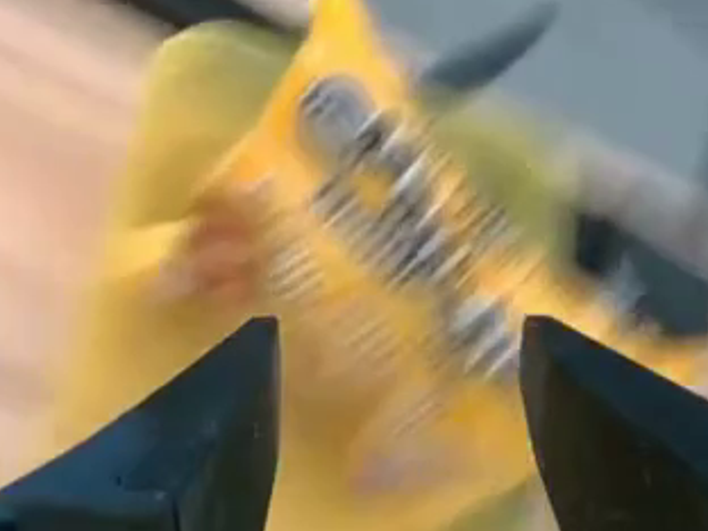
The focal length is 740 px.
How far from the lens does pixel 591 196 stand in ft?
1.018

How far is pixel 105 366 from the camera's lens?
0.243 metres

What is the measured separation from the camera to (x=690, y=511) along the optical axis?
68mm

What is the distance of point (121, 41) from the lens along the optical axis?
0.857ft

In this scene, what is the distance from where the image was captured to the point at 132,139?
0.844 ft

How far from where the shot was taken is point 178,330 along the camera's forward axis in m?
0.252

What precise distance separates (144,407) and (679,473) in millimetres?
52

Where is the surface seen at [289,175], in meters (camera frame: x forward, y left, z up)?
(0.198, 0.017, 0.024)

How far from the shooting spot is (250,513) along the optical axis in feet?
0.279

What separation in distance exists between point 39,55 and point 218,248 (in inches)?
4.15

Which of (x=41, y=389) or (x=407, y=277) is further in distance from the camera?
(x=41, y=389)

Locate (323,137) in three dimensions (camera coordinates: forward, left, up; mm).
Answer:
(197, 8, 35)

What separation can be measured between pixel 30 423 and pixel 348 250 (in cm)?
11.7

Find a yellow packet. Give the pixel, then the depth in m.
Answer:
(391, 237), 0.202 m

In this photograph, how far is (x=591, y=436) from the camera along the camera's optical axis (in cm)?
8.5

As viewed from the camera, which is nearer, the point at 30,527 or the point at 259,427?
the point at 30,527
